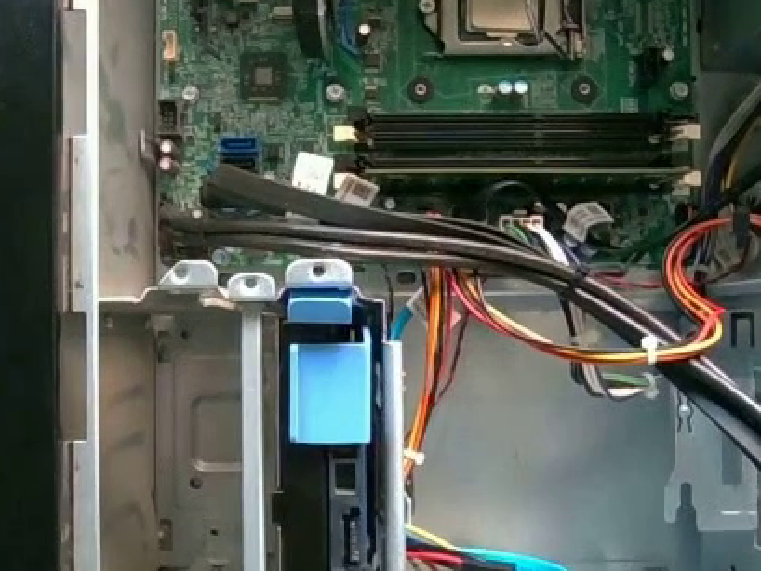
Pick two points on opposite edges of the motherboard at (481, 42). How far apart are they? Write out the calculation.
Physical size ≈ 24.4 cm
Opposite edges: (160, 42), (693, 42)
Size in the image = 693 − 160 = 533 px
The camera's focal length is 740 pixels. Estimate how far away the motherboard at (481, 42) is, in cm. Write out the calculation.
Distance from the camera = focal length × physical size / size in the image = 740 × 24.4 / 533 = 33.9 cm
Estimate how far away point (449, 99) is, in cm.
33.4
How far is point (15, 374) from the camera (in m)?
0.17
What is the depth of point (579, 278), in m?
0.27
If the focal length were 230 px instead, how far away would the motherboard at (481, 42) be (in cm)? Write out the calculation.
Distance from the camera = focal length × physical size / size in the image = 230 × 24.4 / 533 = 10.5 cm
